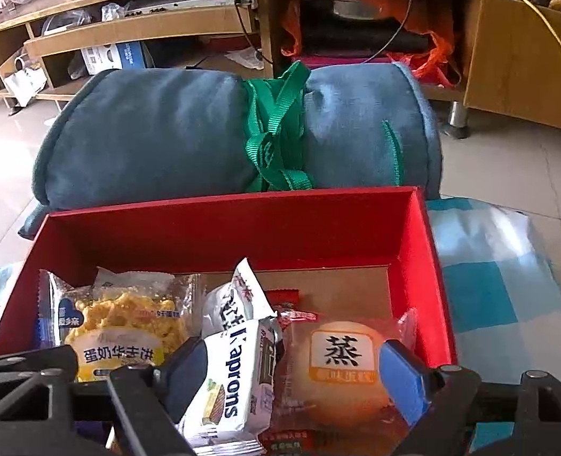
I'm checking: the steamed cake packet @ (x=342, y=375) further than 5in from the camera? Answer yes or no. Yes.
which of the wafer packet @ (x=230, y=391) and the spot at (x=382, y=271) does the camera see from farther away The spot at (x=382, y=271).
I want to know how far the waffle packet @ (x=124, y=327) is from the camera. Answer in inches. 8.7in.
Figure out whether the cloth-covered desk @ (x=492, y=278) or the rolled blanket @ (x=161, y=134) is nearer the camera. The cloth-covered desk.
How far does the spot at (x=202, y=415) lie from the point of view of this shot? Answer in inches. 7.2in.
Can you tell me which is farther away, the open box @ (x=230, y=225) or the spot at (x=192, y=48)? The spot at (x=192, y=48).
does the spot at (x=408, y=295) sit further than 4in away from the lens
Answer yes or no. Yes.
